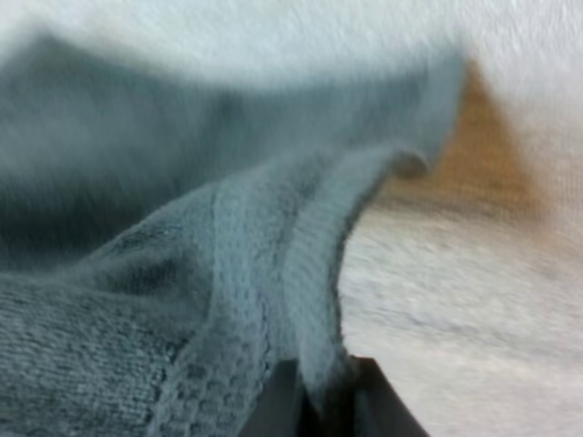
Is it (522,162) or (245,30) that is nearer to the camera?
(522,162)

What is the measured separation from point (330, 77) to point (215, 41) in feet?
0.266

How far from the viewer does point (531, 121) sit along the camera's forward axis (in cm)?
30.5

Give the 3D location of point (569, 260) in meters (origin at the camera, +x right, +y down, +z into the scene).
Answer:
(0.148, 0.019, 0.306)

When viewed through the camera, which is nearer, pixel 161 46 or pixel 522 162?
pixel 522 162

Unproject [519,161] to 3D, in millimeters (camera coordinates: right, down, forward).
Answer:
(121, -36, 304)

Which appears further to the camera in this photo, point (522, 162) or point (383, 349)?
point (383, 349)

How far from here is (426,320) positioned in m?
0.338

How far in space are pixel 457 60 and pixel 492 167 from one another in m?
0.064

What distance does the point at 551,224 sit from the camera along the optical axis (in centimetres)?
30.6

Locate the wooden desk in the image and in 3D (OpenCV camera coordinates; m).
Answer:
(497, 174), at (0.109, -0.029, 0.306)

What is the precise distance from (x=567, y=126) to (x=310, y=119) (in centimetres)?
14.4

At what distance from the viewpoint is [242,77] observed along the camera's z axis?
1.164 feet

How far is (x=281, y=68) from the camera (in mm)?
348

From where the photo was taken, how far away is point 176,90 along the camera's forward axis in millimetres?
363

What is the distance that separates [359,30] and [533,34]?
3.77 inches

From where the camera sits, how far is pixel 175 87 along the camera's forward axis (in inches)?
14.29

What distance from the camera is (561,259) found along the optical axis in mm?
308
